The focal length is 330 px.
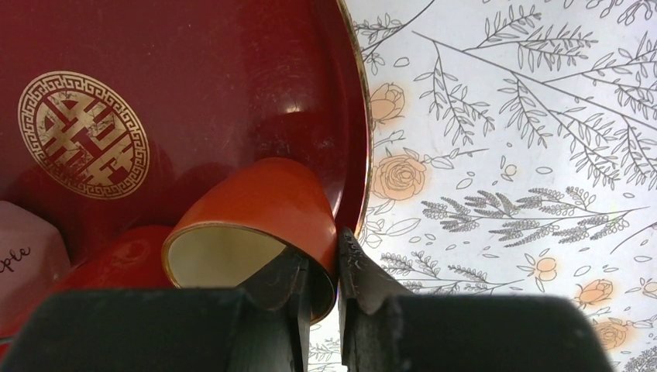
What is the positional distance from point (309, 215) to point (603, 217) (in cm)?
16.4

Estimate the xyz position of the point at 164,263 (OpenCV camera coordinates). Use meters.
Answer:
(-0.065, 0.029, 0.130)

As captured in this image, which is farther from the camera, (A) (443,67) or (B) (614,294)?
(B) (614,294)

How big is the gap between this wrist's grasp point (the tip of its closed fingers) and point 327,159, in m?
0.040

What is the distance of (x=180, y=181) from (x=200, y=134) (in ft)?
0.103

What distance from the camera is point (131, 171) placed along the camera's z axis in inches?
7.15

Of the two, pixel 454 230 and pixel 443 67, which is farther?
pixel 454 230

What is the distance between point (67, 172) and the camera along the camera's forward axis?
185 millimetres

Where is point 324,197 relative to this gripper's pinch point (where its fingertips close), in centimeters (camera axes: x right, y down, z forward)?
(-0.1, -1.5, 0.4)

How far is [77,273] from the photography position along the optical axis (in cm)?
15.8

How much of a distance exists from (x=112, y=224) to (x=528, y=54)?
23.9 cm

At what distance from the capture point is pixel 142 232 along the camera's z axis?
0.184 m

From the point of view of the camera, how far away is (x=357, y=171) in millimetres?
164

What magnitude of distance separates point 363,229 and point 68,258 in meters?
0.184

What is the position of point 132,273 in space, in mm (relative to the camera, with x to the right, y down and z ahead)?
(-93, 40, 156)

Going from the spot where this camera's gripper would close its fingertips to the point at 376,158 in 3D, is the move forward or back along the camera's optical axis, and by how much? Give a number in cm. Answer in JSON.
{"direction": "forward", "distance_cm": 2.3}

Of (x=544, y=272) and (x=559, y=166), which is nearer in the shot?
(x=559, y=166)

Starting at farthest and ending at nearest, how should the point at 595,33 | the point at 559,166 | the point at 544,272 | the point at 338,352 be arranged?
1. the point at 338,352
2. the point at 544,272
3. the point at 559,166
4. the point at 595,33

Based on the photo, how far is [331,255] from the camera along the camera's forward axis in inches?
4.72

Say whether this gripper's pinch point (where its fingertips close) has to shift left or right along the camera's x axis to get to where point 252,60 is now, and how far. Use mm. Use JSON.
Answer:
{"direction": "left", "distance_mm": 33}

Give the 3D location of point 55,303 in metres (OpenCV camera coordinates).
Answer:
(-0.028, 0.012, 0.034)

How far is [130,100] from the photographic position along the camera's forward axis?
165 mm

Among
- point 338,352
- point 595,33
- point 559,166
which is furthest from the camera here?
point 338,352

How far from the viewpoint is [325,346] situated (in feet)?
0.775

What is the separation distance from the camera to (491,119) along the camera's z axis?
0.160 metres

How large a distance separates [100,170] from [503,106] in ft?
0.699

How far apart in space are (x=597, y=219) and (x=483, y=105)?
0.094 meters
